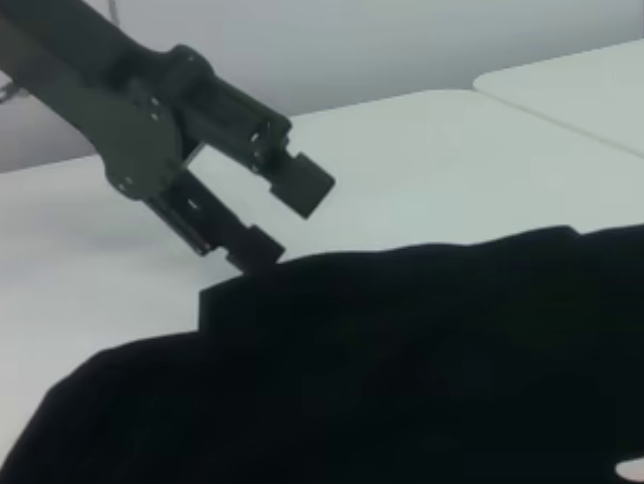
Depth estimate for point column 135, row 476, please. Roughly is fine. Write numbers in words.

Four hundred forty-two millimetres

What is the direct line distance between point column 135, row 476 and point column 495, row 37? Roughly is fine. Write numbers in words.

Five hundred sixty-six millimetres

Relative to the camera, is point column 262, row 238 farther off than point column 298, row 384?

Yes

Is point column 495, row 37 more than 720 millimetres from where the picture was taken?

Yes

